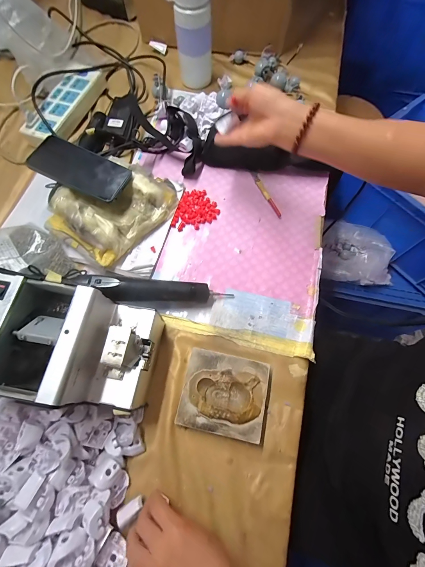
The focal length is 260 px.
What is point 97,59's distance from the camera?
66.9 centimetres

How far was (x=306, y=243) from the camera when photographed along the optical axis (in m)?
0.473

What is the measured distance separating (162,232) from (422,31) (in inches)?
55.84

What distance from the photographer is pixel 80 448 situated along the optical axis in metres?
0.333

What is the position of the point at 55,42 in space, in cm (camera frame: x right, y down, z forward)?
(-38.8, -59.3, 64.3)

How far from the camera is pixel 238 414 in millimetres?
347

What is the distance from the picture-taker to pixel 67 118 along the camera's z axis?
1.885ft

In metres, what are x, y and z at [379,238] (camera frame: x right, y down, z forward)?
(0.533, -0.142, 0.830)

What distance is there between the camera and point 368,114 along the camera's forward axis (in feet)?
3.638

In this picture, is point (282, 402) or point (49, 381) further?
point (282, 402)

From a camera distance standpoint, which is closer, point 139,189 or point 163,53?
point 139,189

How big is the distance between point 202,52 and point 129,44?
0.350m

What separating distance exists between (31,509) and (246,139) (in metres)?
0.523

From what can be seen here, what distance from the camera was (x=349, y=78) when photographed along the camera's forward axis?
1079 millimetres

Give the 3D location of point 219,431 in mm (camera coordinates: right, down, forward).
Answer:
(10, 197, 347)

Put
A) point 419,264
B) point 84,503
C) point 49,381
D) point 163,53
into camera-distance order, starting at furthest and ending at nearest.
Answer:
point 419,264 > point 163,53 > point 84,503 > point 49,381

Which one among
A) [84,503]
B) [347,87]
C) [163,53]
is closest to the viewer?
[84,503]

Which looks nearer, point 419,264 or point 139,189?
point 139,189

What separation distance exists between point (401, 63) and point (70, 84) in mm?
1352

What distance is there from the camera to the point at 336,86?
642 millimetres

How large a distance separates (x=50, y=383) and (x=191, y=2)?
28.79 inches

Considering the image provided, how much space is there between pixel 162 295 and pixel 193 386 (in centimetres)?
14.0

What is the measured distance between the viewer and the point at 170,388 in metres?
0.385
